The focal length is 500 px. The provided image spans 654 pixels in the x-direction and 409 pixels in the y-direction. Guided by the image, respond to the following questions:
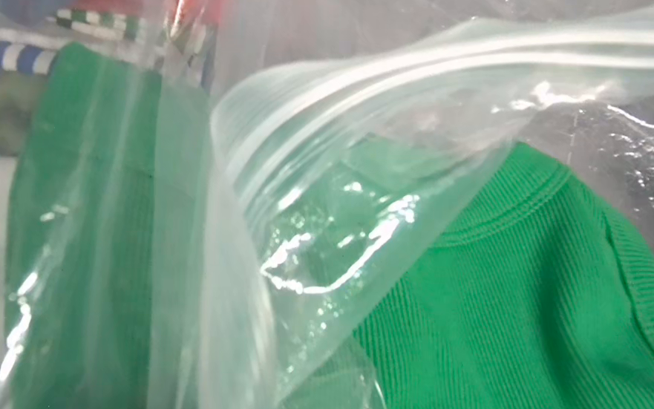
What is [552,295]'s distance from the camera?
0.18 meters

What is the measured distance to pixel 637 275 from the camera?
0.19 metres

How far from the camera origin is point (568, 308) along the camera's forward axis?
17.7cm

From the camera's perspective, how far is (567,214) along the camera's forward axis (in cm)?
18.8

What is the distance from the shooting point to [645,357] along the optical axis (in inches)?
7.15
